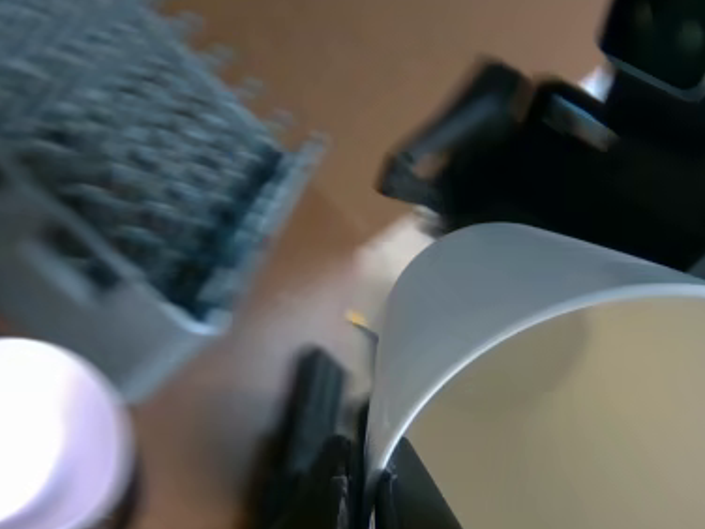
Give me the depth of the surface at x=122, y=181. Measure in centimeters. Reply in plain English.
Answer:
Roughly 57.8 cm.
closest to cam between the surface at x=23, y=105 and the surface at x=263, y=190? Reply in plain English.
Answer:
The surface at x=23, y=105 is closest.
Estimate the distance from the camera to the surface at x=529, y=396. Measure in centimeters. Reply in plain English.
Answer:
15.5 cm or so.
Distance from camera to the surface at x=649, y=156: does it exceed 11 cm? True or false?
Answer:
True.
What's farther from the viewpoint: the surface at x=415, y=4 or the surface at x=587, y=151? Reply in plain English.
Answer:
My answer is the surface at x=415, y=4.
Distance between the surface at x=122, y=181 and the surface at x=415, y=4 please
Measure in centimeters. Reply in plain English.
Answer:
My estimate is 46.4 cm.
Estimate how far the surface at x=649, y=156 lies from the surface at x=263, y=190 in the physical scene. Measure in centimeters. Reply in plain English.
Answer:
Straight line: 54.3 cm.
